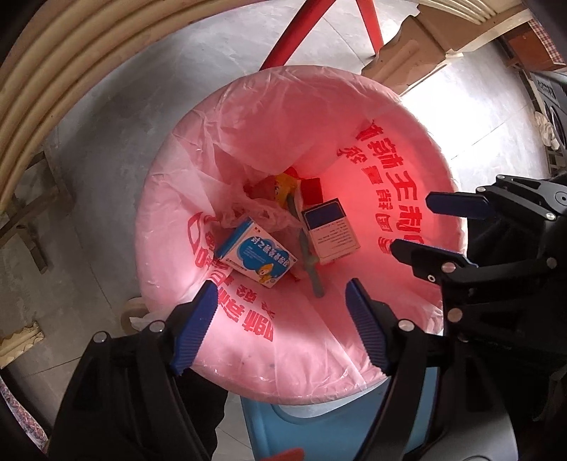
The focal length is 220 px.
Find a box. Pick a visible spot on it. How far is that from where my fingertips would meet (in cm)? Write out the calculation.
Where the fingertips would meet: at (283, 285), depth ≈ 13.1 cm
Box: at (251, 250), depth ≈ 25.7 cm
Ahead = object depth − fingertip depth = 25.7 − 13.1 = 12.6 cm
Right of the fingertips ≈ -3.9 cm
Down from the fingertips ≈ -0.8 cm
Straight-line distance = √(ahead² + right² + down²) = √(12.6² + (-3.9)² + (-0.8)²) = 13.2 cm
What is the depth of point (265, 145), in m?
0.198
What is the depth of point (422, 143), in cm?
14.3
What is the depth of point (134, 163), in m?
0.350
